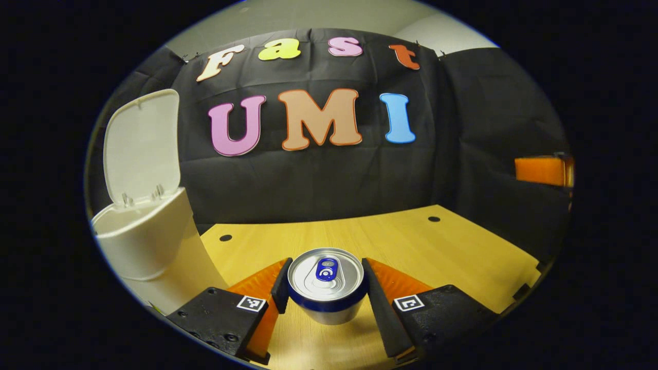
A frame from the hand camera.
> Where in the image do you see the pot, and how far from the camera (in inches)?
This image doesn't seem to have a pot in it.
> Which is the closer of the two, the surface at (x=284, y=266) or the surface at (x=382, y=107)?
The surface at (x=284, y=266).
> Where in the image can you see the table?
(x=411, y=246)
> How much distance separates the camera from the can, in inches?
Roughly 4.2 inches.
